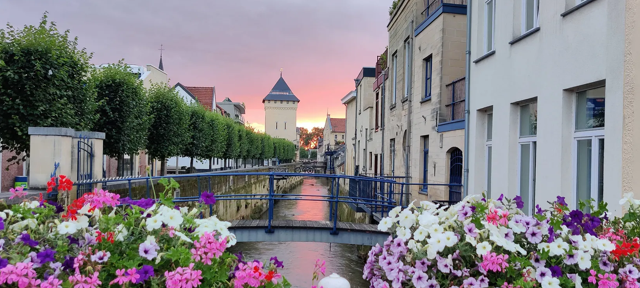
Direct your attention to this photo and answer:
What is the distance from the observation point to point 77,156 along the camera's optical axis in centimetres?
802

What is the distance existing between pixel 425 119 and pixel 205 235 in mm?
10408

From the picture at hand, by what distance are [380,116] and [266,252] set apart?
7.10 meters

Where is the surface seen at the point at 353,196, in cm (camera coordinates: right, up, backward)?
(119, -185, -1704)

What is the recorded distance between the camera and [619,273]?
219 cm

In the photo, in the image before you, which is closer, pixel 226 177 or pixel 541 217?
pixel 541 217

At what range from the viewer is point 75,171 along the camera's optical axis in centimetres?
798

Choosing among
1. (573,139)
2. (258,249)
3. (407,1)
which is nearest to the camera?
(573,139)

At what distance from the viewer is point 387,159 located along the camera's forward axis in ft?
55.1

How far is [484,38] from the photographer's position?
847cm

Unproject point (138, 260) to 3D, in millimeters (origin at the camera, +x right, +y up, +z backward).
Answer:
(-662, -425, -1765)

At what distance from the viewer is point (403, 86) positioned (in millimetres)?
14251

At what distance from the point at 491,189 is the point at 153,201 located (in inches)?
268

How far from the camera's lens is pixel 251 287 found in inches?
73.2

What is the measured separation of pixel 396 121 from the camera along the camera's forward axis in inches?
600

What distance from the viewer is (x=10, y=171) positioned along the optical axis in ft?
57.4

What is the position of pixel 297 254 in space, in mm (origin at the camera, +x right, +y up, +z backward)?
(-728, -3626, -15827)

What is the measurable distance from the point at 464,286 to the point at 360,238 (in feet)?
20.1

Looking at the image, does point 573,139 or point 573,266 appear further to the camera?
point 573,139

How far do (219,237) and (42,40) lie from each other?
30.4ft

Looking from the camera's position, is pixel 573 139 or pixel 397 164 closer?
pixel 573 139

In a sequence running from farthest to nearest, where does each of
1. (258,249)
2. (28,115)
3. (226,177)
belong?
1. (226,177)
2. (258,249)
3. (28,115)

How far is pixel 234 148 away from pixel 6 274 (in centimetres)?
3073
